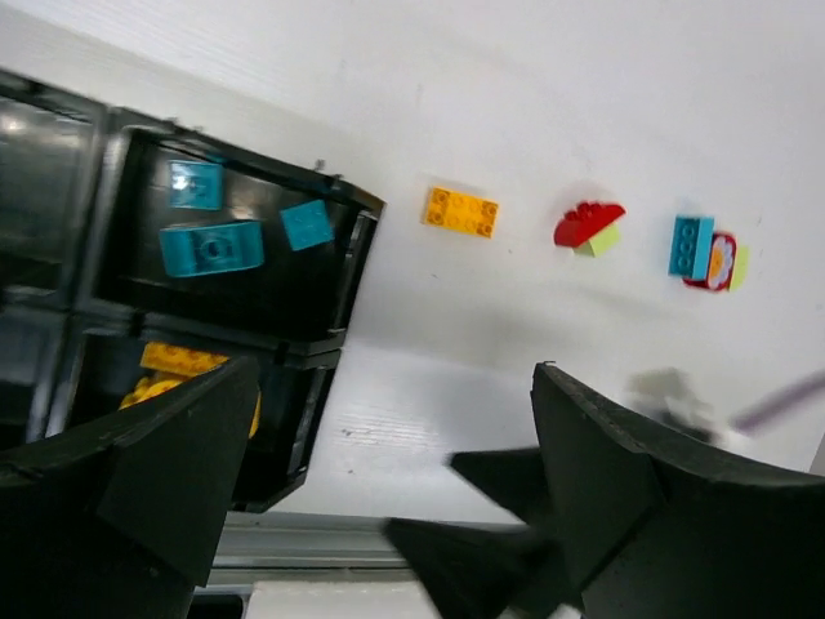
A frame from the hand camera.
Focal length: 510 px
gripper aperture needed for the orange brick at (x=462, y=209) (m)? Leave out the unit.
0.03
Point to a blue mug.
Not found
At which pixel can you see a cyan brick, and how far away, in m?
(x=689, y=245), 0.53 m
